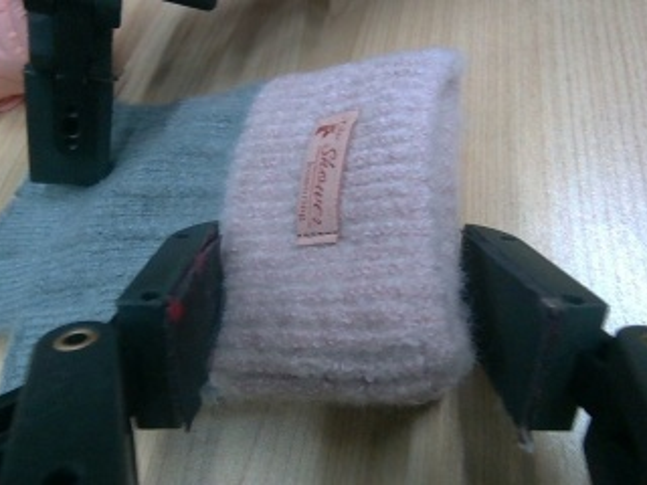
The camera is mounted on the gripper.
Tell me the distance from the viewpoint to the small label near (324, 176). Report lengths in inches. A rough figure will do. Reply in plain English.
In camera coordinates, the small label near (324, 176) has a depth of 4 inches.
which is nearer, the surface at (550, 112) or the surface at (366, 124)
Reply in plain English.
When the surface at (550, 112) and the surface at (366, 124) are compared by distance to the camera, the closer is the surface at (366, 124).
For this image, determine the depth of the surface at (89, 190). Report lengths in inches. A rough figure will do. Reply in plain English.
The surface at (89, 190) appears at a camera distance of 6 inches.
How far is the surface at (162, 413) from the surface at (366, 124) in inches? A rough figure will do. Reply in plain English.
As the crow flies, the surface at (162, 413) to the surface at (366, 124) is 3 inches.
